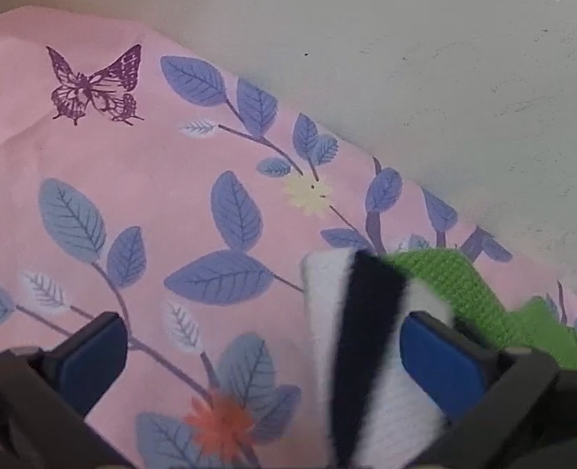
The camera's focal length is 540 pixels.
For the point at (186, 179) and the point at (117, 438), whose distance to the camera is larger?
Farther: the point at (186, 179)
The point at (101, 10) or the point at (142, 398): which one is farther away from the camera?
The point at (101, 10) is deeper.
From this vantage point, how far off is the point at (345, 242), in cm?
It's 27.8 centimetres away.
In this picture, how far from the camera is the point at (136, 136), in cm?
About 26.7 centimetres from the camera.
Determine the distance from the point at (345, 242) to the point at (117, 438). [cm]
Close to 15.6 centimetres.
Need depth of the point at (247, 54) from the camera. [cm]
Its depth is about 29.5 centimetres.
